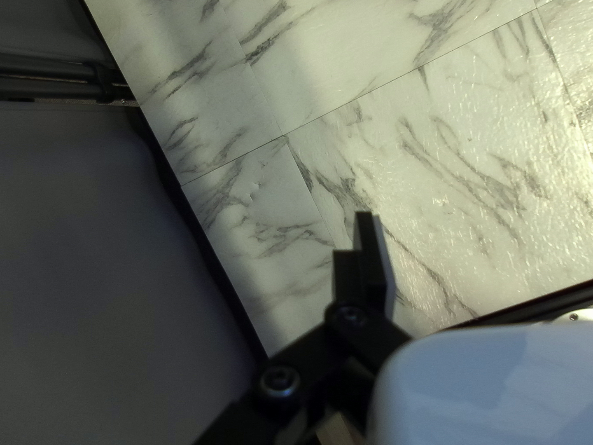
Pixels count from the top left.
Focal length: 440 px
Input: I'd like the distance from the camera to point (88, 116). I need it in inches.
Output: Approximately 21.2 inches.
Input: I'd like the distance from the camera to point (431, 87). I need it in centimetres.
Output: Its depth is about 50.8 centimetres.
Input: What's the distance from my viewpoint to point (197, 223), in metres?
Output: Its depth is about 0.611 metres.
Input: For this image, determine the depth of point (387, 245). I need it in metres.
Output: 0.559 metres.
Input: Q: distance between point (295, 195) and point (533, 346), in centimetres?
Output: The distance is about 50.0 centimetres.
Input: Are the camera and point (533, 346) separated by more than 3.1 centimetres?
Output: Yes
